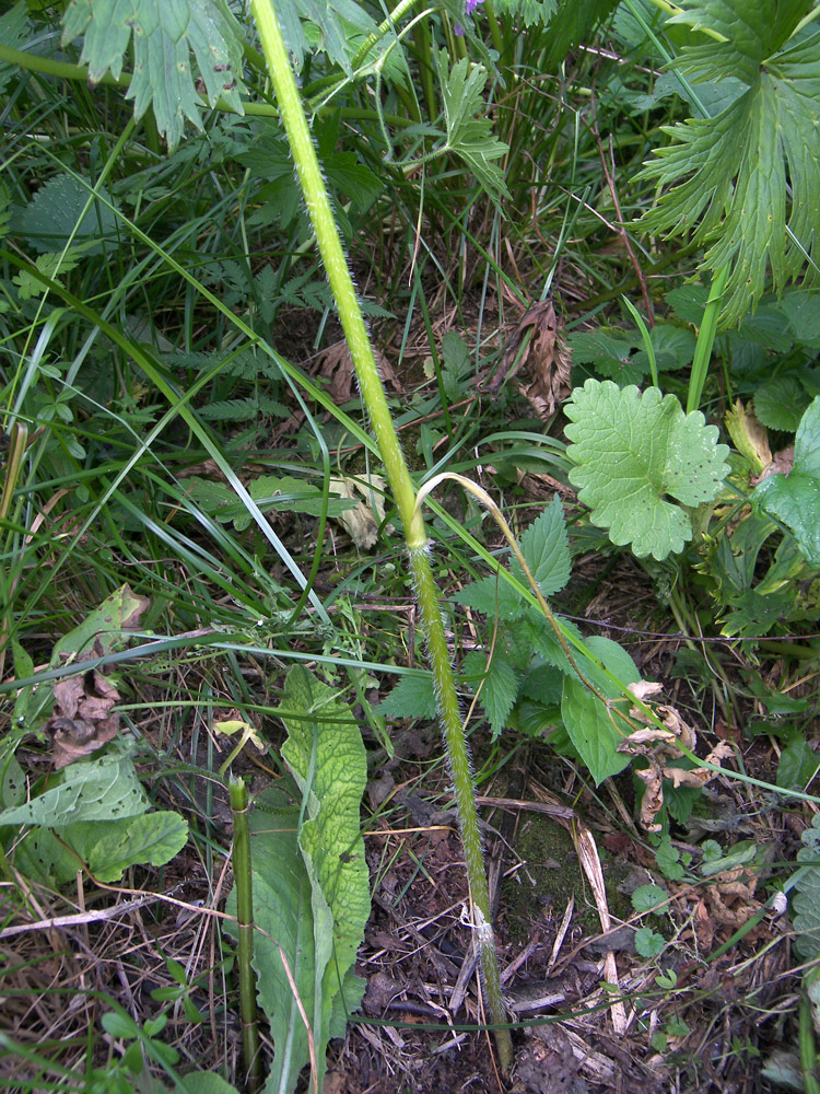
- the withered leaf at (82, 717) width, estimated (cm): 2.4
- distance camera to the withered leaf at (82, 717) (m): 0.338
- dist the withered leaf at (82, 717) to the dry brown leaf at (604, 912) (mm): 216
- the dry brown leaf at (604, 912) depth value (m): 0.370
